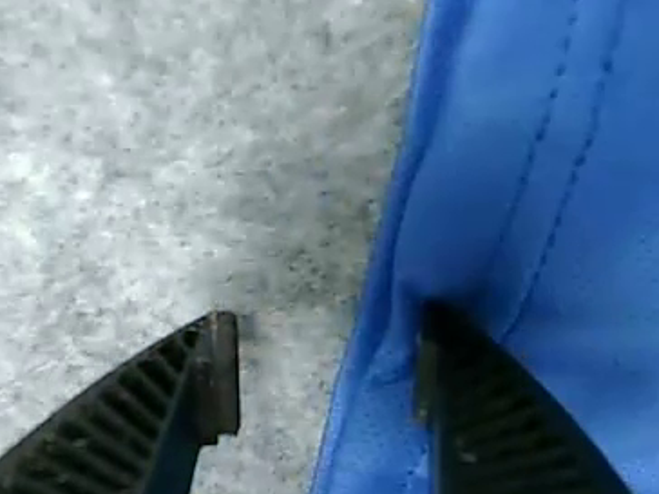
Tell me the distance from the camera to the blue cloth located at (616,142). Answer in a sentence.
The blue cloth located at (616,142) appears at a camera distance of 4.5 inches.
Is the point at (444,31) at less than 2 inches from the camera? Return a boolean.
False
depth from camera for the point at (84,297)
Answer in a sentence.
The distance from the camera to the point at (84,297) comes out to 4.8 inches.
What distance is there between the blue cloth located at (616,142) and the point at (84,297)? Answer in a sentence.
The straight-line distance between the blue cloth located at (616,142) and the point at (84,297) is 3.1 inches.
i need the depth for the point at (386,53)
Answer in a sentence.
From the lens, the point at (386,53) is about 4.3 inches away.
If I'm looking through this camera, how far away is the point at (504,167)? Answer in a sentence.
Relative to the camera, the point at (504,167) sits at a depth of 4.5 inches.
